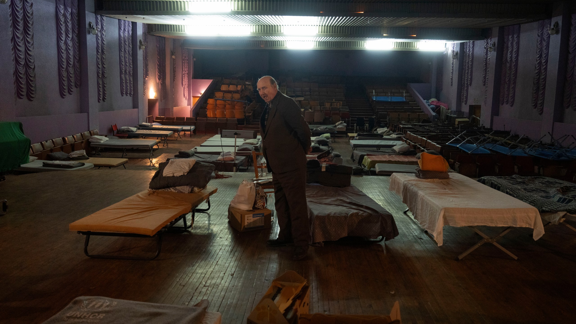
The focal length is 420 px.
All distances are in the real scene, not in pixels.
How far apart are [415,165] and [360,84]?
18.0 m

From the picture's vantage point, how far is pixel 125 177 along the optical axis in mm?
7355

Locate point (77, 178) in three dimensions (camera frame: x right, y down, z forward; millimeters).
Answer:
(-3496, 272, 7062)

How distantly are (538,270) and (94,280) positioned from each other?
3567 mm

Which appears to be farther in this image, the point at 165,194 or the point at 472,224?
the point at 165,194

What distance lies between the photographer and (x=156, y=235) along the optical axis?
12.4ft

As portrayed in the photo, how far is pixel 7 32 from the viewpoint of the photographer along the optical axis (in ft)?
27.9

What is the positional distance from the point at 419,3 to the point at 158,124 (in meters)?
10.2

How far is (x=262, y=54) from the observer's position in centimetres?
2669

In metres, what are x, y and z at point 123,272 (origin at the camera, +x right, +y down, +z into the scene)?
(-1.29, 0.87, 3.34)

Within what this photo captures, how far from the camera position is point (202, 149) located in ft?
33.7

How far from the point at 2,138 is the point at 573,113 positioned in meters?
12.4

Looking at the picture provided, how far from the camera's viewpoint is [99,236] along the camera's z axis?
13.7 ft

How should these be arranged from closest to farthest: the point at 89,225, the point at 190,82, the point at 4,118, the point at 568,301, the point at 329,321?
the point at 329,321 → the point at 568,301 → the point at 89,225 → the point at 4,118 → the point at 190,82

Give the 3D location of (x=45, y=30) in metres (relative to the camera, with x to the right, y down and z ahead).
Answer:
(-5.71, -3.10, 9.99)

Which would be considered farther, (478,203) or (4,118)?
(4,118)

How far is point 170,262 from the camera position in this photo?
141 inches

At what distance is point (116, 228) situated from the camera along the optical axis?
11.4ft

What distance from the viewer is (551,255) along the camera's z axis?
3.90 m

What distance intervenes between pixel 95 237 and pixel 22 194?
2.43 metres

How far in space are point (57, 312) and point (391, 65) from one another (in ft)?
85.7

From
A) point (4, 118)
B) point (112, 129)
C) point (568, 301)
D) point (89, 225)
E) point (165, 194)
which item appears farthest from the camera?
point (112, 129)

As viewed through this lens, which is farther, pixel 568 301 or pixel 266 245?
pixel 266 245
